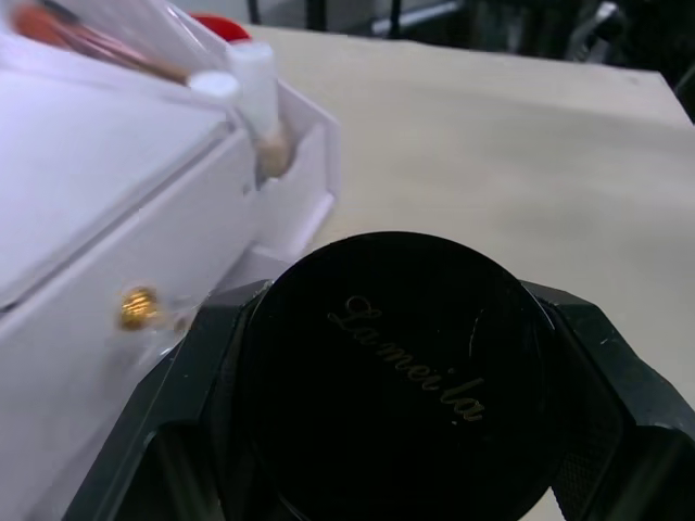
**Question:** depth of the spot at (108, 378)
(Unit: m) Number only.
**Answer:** 0.12

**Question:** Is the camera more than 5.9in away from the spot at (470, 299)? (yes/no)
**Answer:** no

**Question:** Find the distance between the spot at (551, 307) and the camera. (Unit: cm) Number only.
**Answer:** 8

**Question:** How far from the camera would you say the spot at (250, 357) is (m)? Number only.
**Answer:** 0.07

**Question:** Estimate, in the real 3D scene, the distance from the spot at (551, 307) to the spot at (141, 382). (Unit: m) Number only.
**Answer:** 0.07

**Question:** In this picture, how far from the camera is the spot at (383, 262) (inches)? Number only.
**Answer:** 3

